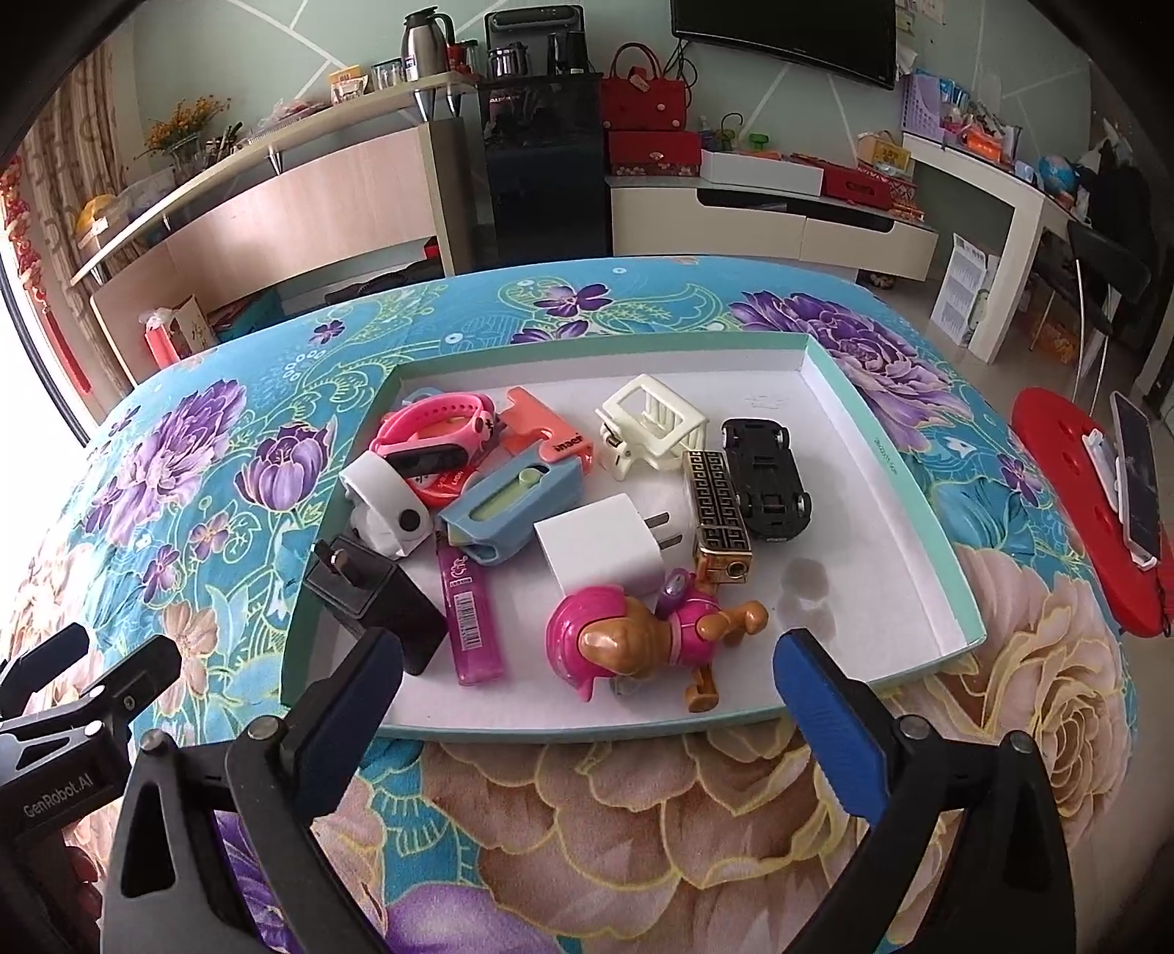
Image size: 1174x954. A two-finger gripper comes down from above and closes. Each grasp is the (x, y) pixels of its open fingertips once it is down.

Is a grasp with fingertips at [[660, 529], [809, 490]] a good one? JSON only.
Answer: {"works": true}

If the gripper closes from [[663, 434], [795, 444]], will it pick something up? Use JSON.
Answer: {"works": false, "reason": "finger_hits_object"}

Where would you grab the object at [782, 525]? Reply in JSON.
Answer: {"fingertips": [[659, 525], [823, 539]]}

